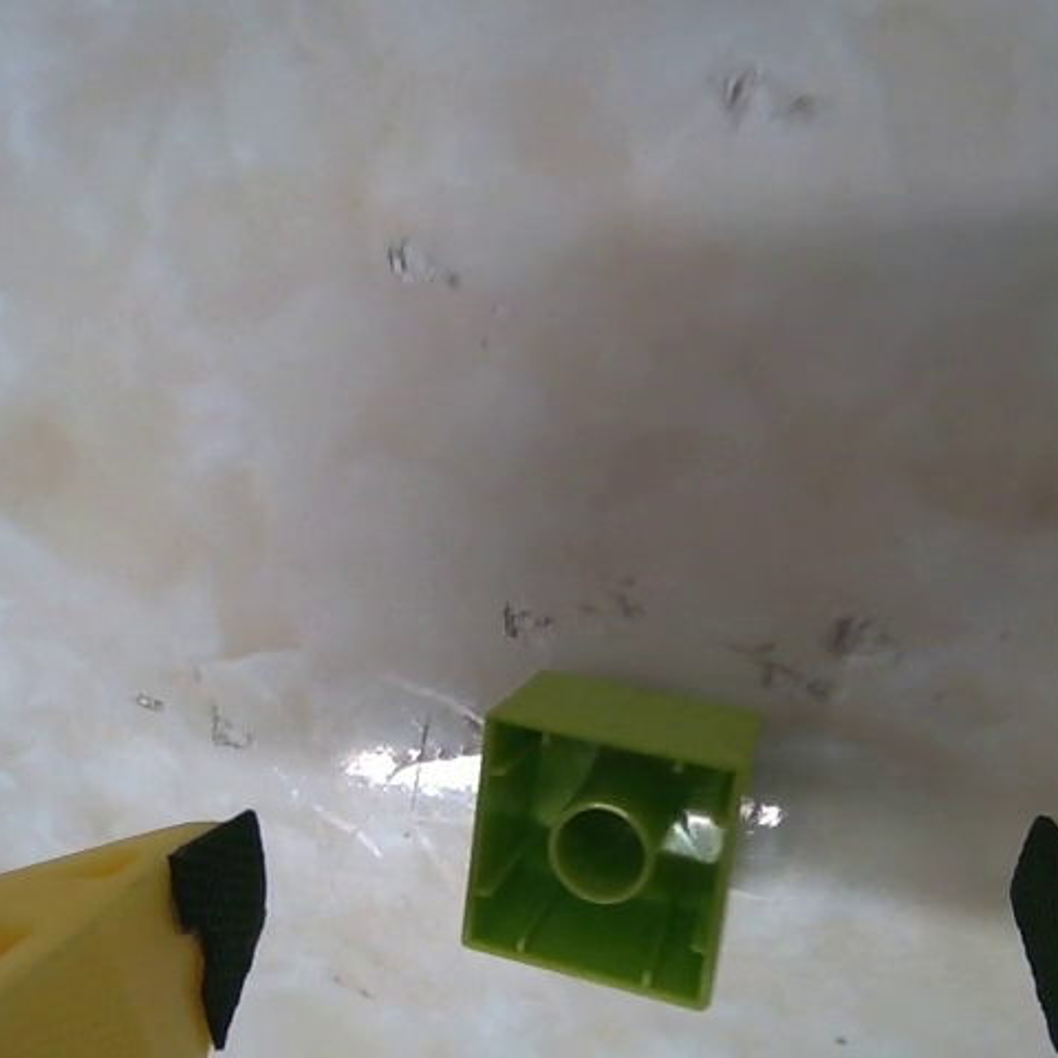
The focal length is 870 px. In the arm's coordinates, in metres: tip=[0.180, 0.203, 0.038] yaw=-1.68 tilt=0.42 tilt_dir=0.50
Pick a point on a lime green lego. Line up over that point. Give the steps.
Lime green lego: pixel (607, 867)
Going straight down, the gripper lands at: (662, 816)
Offset right in the image ≈ -0.007 m
Offset up in the image ≈ -0.008 m
Image right, in the arm's axes = (cos(yaw), sin(yaw)) = (cos(-1.68), sin(-1.68)) = (-0.109, -0.994)
Image up, in the arm's axes = (-sin(yaw), cos(yaw)) = (0.994, -0.109)
Move = offset right · image right + offset up · image up = -0.007 · (-0.109, -0.994) + (-0.008) · (0.994, -0.109) = (-0.007, 0.008) m
New position = tip + move = (0.180, 0.203) + (-0.007, 0.008) = (0.173, 0.211) m
Length of the move = √((-0.007)² + 0.008²) = 0.011 m
Lined up to begin with (within 0.02 m)? 0.011 < 0.02, so yes
